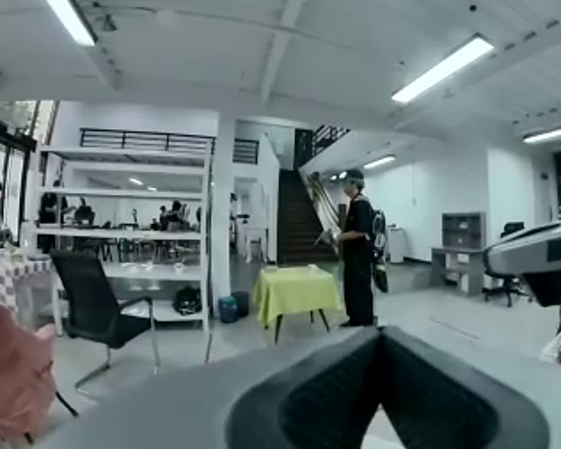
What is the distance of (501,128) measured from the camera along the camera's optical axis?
2.996m

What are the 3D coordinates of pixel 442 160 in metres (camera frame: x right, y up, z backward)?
(2.655, 1.074, -3.806)

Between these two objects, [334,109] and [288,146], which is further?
[288,146]

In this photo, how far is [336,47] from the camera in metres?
2.095

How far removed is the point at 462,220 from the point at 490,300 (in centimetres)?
134.0

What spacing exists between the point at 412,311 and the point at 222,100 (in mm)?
3568

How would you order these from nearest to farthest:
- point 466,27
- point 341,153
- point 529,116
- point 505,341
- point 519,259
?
point 519,259 → point 466,27 → point 505,341 → point 529,116 → point 341,153

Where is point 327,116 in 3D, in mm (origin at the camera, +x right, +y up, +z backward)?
(590, 1502, -3518)

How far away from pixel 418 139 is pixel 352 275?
2740mm

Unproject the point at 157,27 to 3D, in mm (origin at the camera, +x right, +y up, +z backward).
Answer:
(-1238, 1694, -2139)

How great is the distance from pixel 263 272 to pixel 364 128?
243.7 cm

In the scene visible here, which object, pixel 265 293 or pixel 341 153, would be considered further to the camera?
pixel 341 153

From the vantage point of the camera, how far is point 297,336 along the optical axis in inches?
103.13

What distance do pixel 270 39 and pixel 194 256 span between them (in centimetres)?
256.5

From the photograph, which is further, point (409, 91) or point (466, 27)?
point (409, 91)

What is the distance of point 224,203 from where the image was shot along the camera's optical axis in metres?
3.349

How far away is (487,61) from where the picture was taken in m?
1.800

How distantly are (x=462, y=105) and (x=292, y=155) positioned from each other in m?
3.466

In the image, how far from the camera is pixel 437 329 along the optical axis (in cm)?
235.7

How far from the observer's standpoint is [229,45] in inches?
94.28

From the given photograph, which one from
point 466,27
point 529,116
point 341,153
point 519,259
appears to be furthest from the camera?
point 341,153

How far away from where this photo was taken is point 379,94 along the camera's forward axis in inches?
119.52

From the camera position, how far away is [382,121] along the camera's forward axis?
11.785ft
